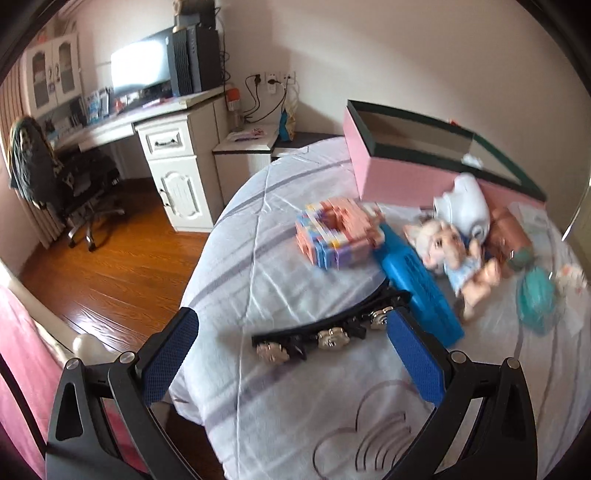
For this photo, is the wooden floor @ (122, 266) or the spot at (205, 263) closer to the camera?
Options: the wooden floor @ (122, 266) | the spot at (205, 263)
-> the spot at (205, 263)
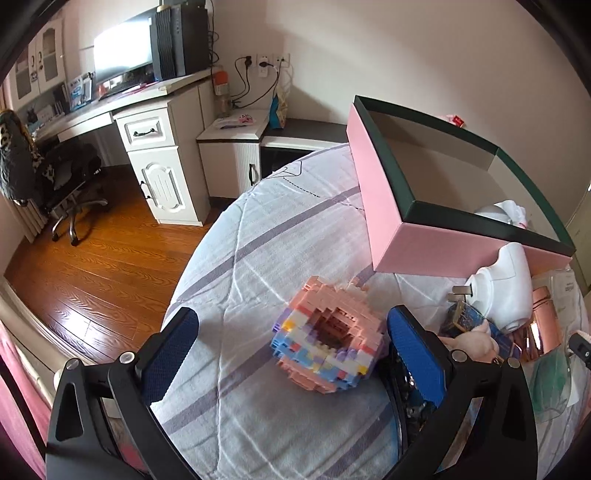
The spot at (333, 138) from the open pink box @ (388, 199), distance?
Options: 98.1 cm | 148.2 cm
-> 98.1 cm
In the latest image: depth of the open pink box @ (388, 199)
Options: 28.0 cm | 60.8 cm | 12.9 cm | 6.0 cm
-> 12.9 cm
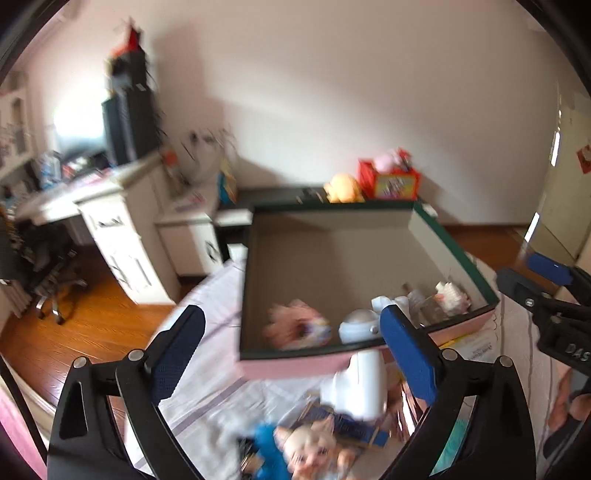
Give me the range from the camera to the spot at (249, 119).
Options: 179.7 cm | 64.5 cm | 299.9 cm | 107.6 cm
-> 107.6 cm
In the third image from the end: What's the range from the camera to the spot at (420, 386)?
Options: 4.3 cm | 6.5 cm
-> 6.5 cm
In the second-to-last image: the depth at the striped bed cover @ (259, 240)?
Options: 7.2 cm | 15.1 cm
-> 15.1 cm
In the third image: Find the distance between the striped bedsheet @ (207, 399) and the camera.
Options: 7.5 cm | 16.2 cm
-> 16.2 cm
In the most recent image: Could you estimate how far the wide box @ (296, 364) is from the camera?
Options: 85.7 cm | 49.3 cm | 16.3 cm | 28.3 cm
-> 16.3 cm
